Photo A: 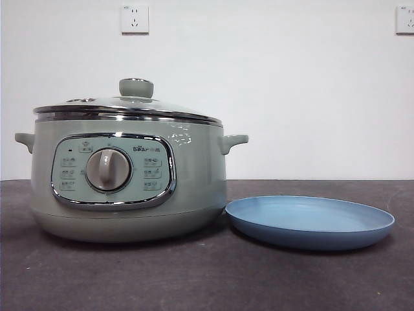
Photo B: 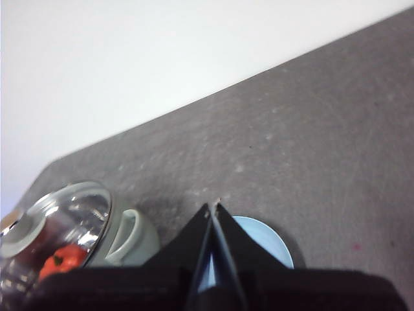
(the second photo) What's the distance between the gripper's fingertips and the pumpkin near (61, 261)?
about 38.0 centimeters

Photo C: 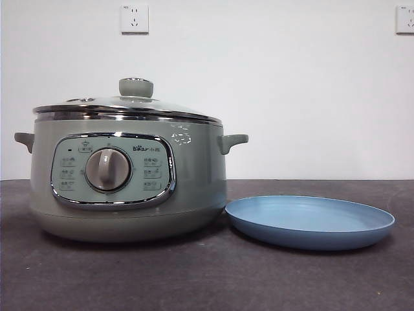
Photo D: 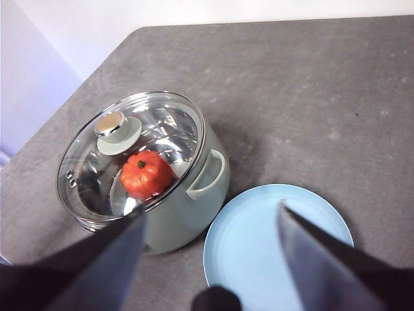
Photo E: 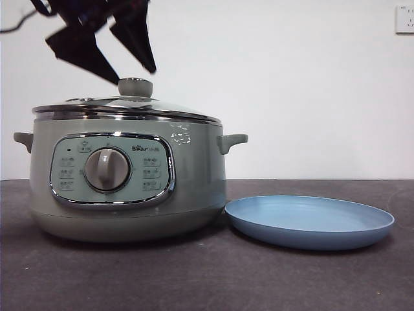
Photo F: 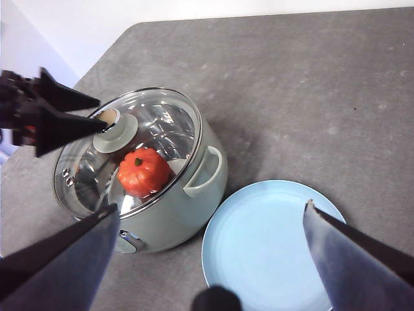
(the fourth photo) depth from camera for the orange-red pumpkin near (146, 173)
about 45.0 centimeters

